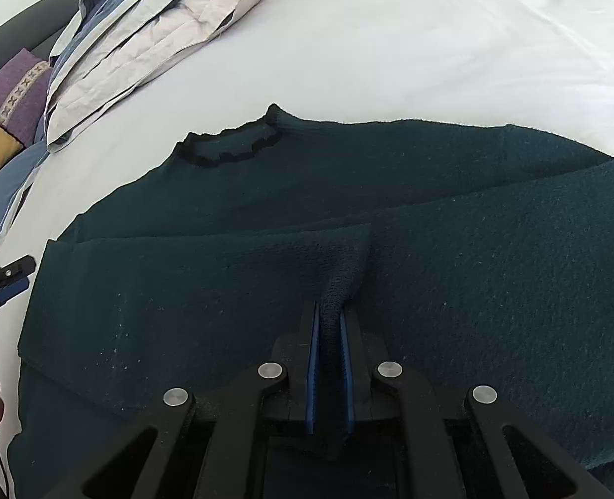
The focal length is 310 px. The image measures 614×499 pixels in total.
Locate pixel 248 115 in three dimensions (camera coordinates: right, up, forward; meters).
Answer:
(-0.056, 0.122, 0.263)

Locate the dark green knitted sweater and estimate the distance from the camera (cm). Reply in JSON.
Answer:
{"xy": [436, 219], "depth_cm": 13.3}

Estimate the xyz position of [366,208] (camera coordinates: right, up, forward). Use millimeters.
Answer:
(30, 21, 154)

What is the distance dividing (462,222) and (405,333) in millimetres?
57

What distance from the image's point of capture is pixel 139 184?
0.257 m

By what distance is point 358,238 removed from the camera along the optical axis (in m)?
0.139

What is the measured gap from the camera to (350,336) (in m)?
0.098

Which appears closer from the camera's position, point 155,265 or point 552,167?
point 552,167

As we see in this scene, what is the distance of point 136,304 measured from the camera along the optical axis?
172mm

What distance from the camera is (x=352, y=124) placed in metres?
0.191

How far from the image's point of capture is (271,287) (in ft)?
0.470

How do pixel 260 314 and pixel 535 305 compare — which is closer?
pixel 535 305

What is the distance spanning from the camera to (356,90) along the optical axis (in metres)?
0.229

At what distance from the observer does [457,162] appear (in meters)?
0.143

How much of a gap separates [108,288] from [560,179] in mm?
289

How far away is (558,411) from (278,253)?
0.142 metres

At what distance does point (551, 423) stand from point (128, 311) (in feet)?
0.741

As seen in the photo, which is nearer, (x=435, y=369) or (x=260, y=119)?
(x=435, y=369)
